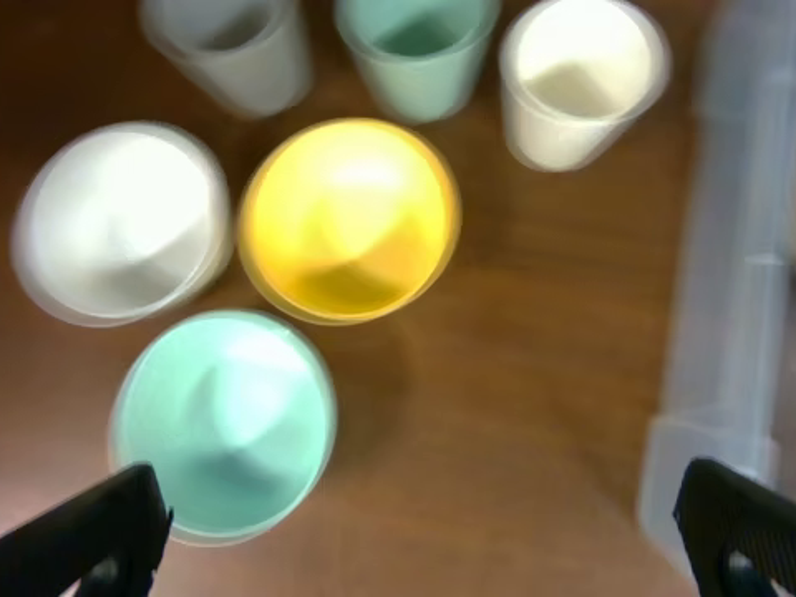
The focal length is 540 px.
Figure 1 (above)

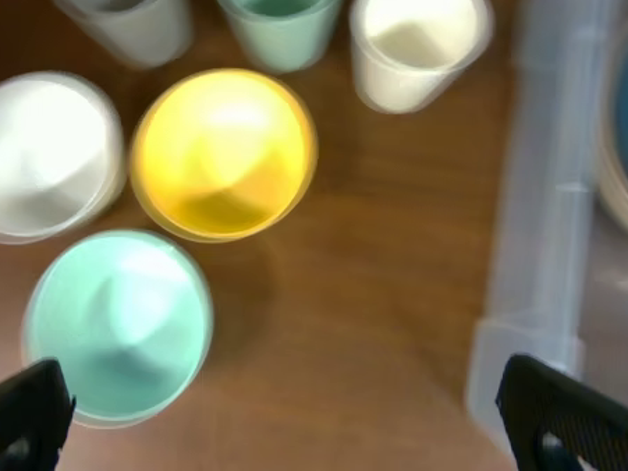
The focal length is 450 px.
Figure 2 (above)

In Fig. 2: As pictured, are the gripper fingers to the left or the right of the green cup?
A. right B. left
A
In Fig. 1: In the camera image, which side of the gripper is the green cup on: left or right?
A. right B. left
B
